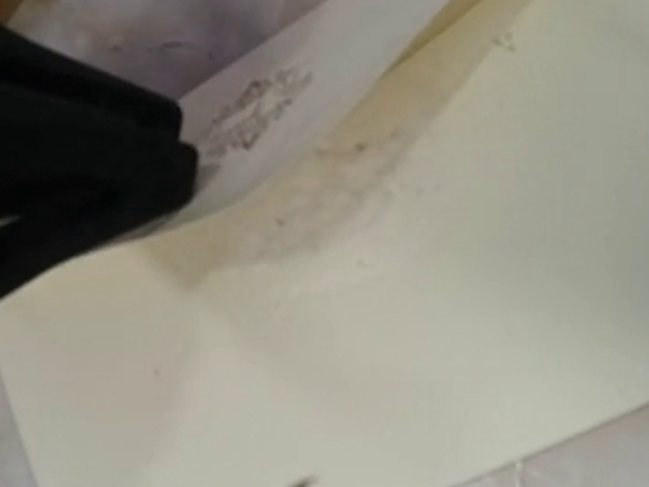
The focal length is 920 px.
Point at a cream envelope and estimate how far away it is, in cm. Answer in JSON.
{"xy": [554, 224], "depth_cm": 18.0}
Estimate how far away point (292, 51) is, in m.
0.214
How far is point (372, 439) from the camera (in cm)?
19.3
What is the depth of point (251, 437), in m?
0.208
